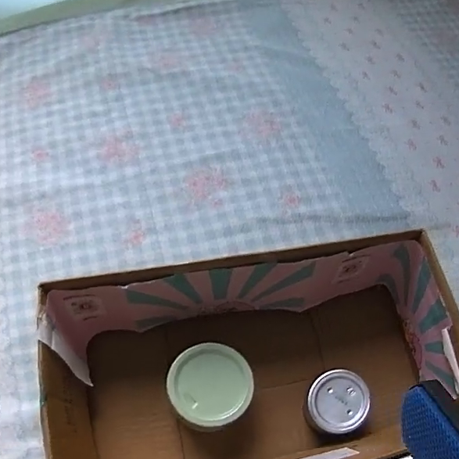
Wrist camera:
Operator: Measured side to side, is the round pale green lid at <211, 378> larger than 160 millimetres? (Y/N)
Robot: N.
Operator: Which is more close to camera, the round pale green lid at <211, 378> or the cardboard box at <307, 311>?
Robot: The round pale green lid.
